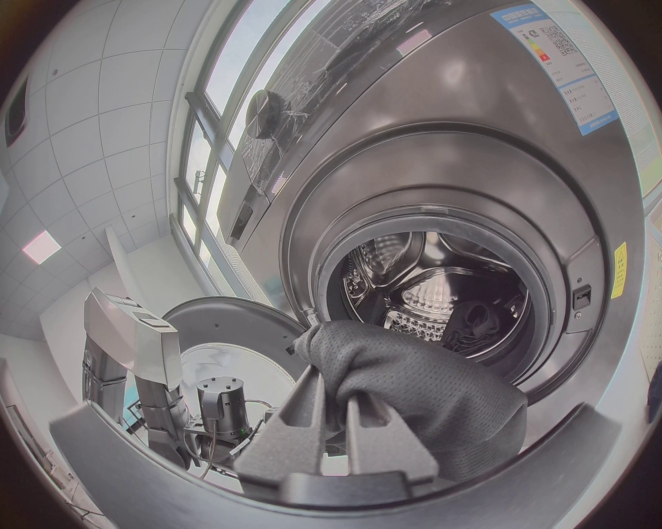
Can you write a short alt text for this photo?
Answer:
A robot gripper holds dark cloth in front of an open front-loading washing machine.
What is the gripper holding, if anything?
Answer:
A dark grey piece of fabric
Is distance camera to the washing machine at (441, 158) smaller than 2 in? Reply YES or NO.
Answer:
NO
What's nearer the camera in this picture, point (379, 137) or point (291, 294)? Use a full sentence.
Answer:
Comparing how far point (379, 137) and point (291, 294) are from the camera, the nearer is point (379, 137).
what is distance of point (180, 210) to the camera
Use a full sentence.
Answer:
The estimated depth of point (180, 210) from the camera is 111.4 in.
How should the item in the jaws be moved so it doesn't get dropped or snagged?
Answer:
Grip it firmly and move slowly
